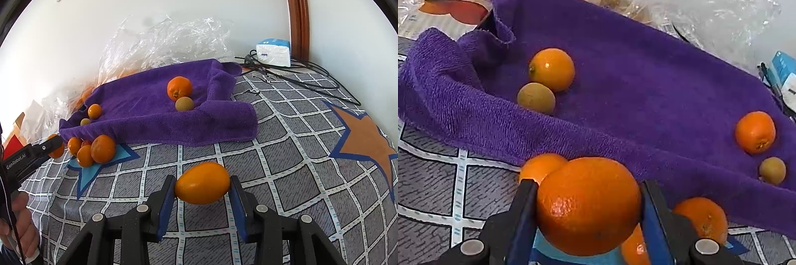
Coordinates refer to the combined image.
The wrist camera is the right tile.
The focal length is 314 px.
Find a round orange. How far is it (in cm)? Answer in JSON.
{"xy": [588, 205], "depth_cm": 9.9}
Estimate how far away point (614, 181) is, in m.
0.106
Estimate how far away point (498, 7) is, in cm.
24.5
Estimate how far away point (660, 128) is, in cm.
25.8
